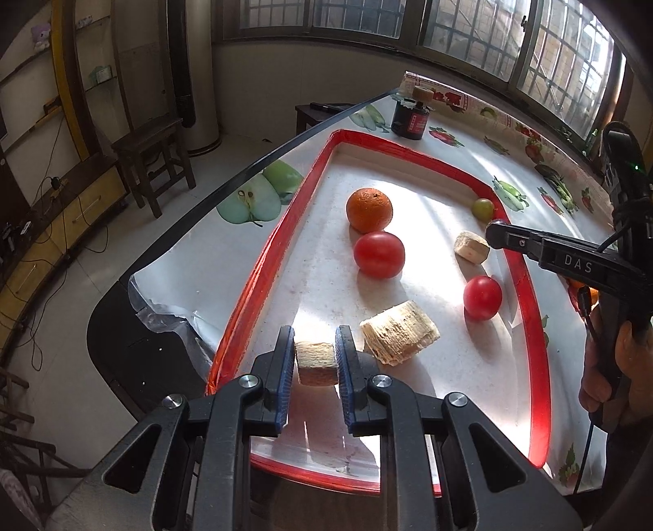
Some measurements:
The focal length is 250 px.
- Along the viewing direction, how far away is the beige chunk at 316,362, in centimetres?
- 10.4 cm
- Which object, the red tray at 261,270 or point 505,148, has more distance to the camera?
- point 505,148
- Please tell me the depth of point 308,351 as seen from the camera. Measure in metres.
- 0.107 m
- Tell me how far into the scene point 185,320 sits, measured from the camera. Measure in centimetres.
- 13.4 cm
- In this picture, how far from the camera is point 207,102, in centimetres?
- 141.9 cm
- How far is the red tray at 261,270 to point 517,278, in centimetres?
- 21.5 cm
